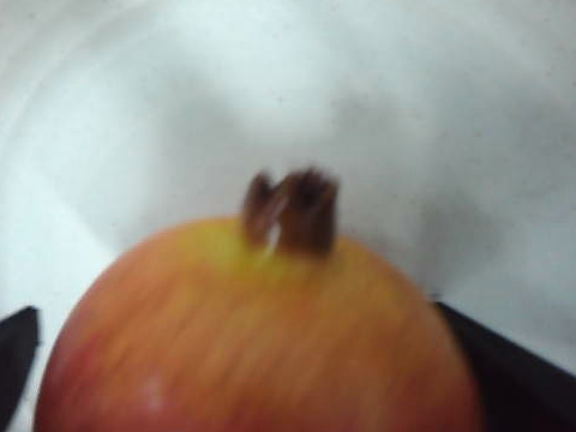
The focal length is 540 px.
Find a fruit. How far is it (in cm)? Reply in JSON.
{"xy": [252, 347], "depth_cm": 8.3}
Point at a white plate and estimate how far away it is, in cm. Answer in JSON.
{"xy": [93, 95], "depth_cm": 13.4}
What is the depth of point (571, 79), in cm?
10.8
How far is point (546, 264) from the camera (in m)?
0.118
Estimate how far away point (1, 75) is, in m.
0.132
